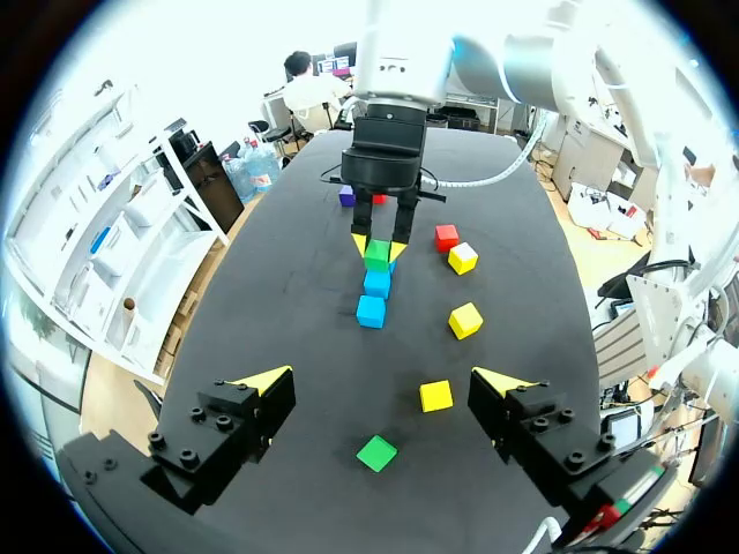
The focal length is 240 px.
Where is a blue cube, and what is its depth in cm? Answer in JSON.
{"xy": [371, 311], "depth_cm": 30.4}
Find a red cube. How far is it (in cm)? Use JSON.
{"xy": [447, 239], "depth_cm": 35.7}
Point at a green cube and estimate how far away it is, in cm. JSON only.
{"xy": [378, 450], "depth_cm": 21.0}
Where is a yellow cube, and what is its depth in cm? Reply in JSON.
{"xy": [434, 392], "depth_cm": 23.9}
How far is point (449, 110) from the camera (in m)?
2.184
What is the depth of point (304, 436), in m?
0.243
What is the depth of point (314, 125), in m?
1.743
